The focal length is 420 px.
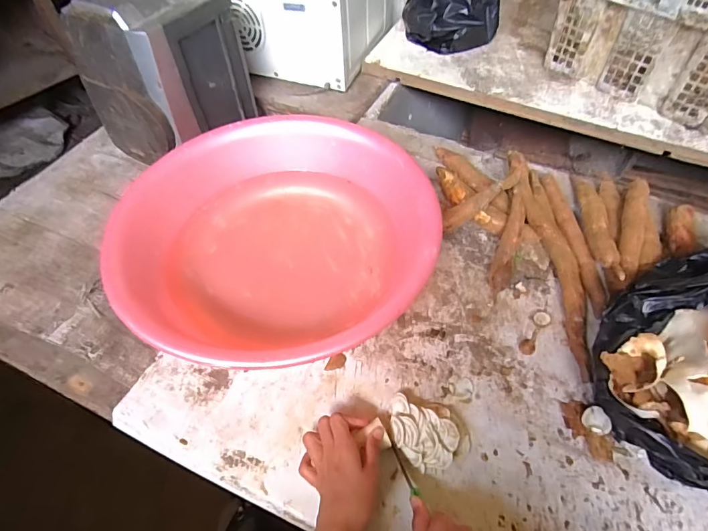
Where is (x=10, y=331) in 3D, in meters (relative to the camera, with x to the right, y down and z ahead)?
(-0.470, 0.090, 0.575)

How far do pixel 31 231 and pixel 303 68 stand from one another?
0.561m

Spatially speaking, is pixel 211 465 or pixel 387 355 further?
pixel 387 355

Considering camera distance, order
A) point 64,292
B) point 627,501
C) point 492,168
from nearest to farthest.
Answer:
1. point 627,501
2. point 64,292
3. point 492,168

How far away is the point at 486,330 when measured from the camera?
0.564m

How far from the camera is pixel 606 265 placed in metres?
0.566

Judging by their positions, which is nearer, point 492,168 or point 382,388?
point 382,388

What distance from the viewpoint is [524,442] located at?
1.551 feet

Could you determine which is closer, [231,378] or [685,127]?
[231,378]

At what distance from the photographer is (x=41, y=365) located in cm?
54.5

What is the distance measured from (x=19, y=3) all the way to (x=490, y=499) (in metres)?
2.065

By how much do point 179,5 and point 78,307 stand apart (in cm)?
46.5

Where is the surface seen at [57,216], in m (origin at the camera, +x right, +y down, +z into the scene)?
(-0.499, -0.083, 0.709)

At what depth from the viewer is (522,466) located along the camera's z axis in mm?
458

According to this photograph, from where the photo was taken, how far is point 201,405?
1.680ft

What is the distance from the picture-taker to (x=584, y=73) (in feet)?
2.626

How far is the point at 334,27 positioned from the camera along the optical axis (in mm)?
741

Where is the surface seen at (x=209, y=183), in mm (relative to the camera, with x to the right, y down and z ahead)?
(-228, -129, 662)

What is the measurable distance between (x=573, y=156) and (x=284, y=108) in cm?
110.6

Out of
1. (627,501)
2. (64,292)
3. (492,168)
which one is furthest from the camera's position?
(492,168)

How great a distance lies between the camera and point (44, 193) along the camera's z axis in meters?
0.739

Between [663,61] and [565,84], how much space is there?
0.158 metres

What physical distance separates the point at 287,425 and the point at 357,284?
0.206 m
